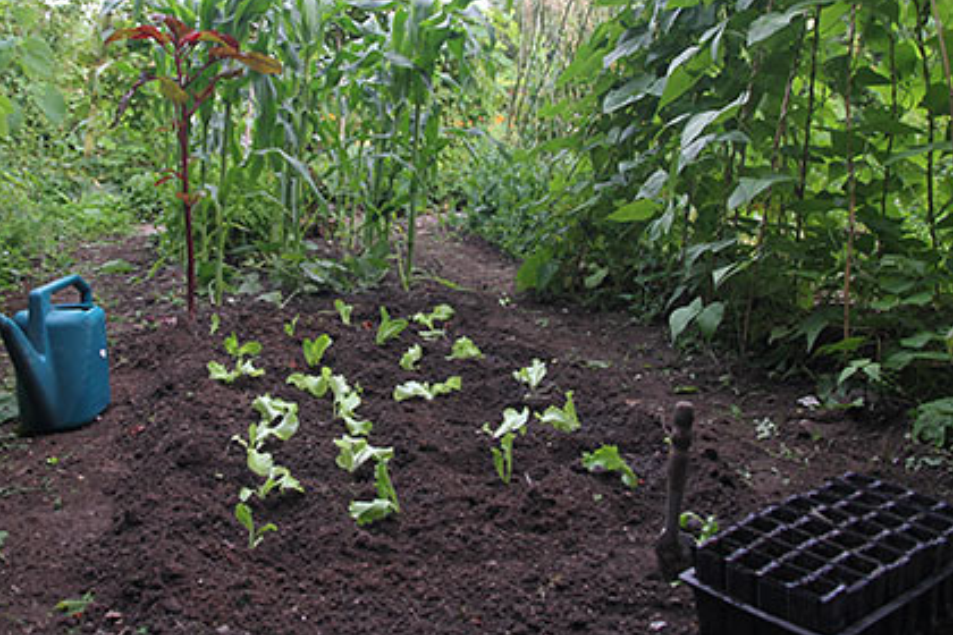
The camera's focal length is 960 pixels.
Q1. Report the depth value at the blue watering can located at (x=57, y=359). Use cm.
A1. 231.8 centimetres

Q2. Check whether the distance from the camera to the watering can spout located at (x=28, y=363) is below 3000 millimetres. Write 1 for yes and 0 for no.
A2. 1

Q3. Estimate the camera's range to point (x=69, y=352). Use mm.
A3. 2331 millimetres

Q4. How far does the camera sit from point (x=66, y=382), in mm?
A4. 2337 millimetres

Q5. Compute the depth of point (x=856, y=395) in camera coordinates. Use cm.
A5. 225.7 centimetres

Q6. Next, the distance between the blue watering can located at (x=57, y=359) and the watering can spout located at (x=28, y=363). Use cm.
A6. 8.0 centimetres

